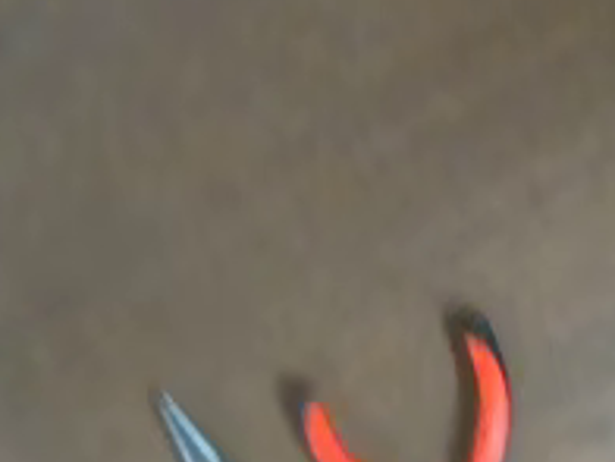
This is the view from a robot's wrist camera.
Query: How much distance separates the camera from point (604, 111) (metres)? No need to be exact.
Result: 0.39 metres
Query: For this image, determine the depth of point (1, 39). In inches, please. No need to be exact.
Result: 17 inches
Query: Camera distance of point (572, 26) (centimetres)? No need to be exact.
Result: 39 centimetres
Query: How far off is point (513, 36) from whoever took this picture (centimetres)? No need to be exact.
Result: 40 centimetres
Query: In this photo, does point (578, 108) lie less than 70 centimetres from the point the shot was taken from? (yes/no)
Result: yes
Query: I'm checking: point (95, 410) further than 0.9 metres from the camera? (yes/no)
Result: no
